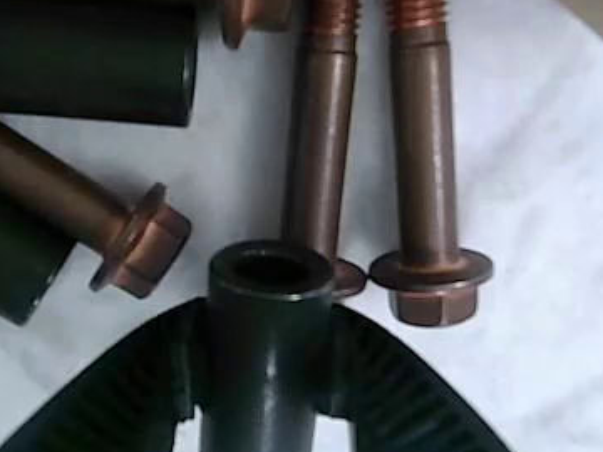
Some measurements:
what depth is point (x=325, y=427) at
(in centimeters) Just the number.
15
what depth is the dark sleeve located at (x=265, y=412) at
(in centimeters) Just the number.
12
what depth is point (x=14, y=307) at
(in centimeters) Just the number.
12
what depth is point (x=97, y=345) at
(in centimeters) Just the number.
14
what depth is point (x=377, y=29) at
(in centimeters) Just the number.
12
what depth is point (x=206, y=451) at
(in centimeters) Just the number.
12
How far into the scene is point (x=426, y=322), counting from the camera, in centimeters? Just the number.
13
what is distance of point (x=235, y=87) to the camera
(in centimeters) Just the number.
13
